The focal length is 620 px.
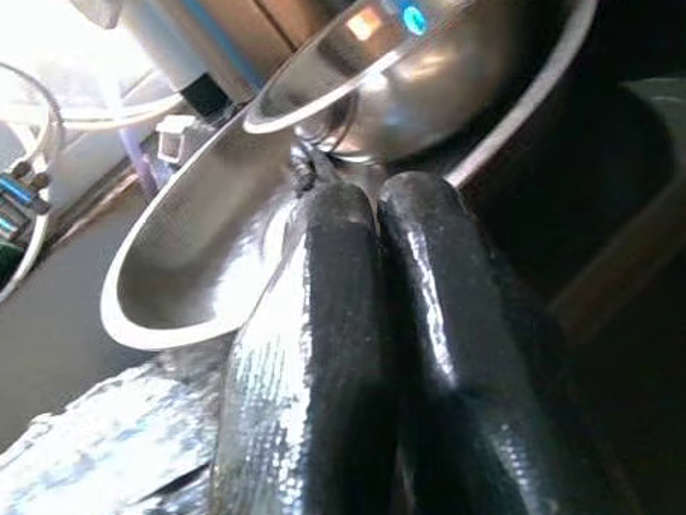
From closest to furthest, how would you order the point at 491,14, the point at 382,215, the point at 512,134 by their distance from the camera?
1. the point at 382,215
2. the point at 512,134
3. the point at 491,14

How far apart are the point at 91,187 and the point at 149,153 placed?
4.03 inches

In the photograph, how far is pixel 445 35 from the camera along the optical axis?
6.20 inches

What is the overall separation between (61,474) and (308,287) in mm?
131

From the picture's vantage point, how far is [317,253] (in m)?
0.068

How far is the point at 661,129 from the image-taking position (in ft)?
0.516

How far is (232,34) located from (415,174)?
0.313 metres

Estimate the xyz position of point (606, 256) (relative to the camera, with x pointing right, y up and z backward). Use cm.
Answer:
(6.0, 0.0, -13.9)

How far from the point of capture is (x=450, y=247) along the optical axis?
0.232 ft

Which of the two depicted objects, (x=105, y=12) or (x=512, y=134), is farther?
(x=105, y=12)

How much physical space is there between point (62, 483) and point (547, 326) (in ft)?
0.466

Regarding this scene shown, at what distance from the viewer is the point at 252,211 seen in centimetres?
25.7

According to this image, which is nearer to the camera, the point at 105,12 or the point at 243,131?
the point at 243,131

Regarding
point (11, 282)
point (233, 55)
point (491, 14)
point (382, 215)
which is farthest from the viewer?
point (11, 282)

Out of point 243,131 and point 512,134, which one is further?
point 243,131

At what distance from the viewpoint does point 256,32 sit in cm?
36.7

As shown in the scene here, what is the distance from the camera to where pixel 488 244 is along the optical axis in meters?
0.074

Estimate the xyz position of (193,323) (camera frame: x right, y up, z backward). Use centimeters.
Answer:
(-5.0, -2.2, -20.3)

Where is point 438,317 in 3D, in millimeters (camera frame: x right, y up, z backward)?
(10, -6, -63)

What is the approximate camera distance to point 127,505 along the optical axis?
0.146m

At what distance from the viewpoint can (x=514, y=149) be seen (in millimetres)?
135

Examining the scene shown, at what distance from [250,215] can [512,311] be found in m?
0.202
